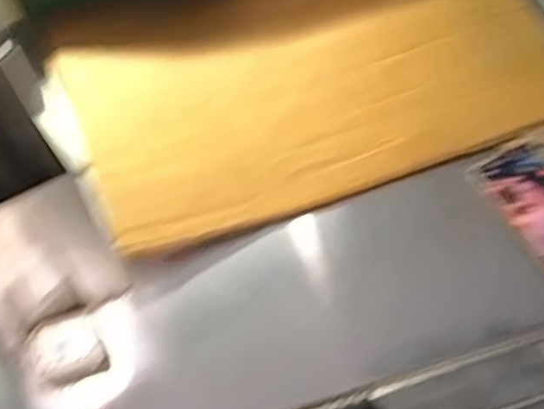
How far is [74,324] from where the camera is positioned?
63.2 cm

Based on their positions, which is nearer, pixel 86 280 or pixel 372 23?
pixel 86 280

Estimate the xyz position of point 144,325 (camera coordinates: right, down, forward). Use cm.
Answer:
(-13.2, 12.5, 66.6)

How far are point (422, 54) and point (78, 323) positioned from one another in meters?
0.516

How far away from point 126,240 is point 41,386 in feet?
0.553

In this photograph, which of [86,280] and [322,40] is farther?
[322,40]

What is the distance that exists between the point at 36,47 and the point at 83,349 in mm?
369

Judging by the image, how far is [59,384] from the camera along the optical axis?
600 mm

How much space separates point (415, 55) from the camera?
2.734 ft

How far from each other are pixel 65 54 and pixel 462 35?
1.572ft

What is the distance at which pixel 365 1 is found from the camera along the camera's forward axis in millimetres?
818

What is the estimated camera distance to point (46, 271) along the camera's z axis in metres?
0.624

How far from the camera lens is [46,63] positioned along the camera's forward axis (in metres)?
0.780

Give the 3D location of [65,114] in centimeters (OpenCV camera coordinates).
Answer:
(-23.8, -10.2, 75.5)

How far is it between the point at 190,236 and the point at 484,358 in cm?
31.7

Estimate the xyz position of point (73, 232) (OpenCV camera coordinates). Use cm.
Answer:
(-19.4, 2.8, 63.4)

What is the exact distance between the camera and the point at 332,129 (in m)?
0.790

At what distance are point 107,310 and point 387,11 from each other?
487mm

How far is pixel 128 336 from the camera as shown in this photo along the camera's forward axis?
652 mm

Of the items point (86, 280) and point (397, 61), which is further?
point (397, 61)

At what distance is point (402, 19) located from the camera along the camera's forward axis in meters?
0.837
